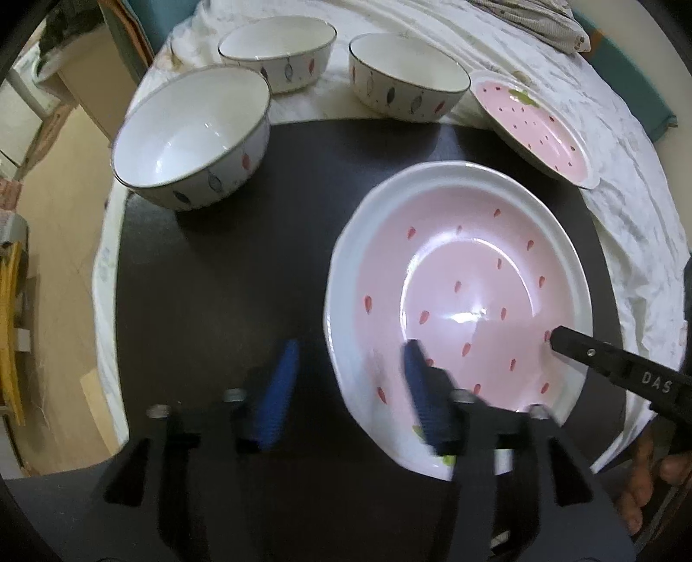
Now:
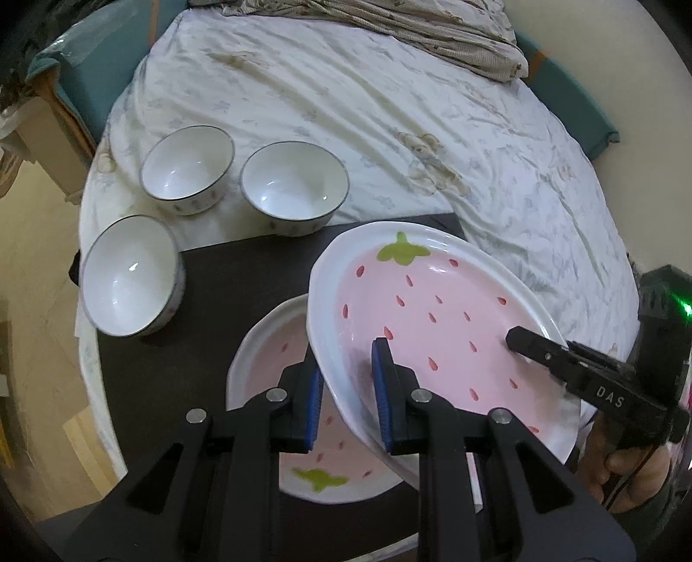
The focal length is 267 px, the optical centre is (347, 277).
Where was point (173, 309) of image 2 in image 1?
[249, 163]
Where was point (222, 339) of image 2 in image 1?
[314, 223]
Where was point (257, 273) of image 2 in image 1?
[365, 152]
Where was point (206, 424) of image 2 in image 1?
on the gripper
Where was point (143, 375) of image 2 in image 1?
[180, 276]
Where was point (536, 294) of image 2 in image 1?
[633, 242]
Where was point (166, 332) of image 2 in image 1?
[227, 214]
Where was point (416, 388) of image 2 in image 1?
on the gripper
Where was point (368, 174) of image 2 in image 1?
hidden
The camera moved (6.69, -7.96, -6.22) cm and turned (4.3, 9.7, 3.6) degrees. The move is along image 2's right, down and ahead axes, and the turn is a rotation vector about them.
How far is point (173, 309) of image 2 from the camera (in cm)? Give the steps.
Same point in image 1: (249, 163)
Lens distortion: too large to triangulate
Depth by eye ~ 19.6 cm
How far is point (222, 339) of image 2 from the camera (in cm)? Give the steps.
Same point in image 1: (314, 223)
Lens distortion: too large to triangulate
Depth by eye ~ 23.2 cm
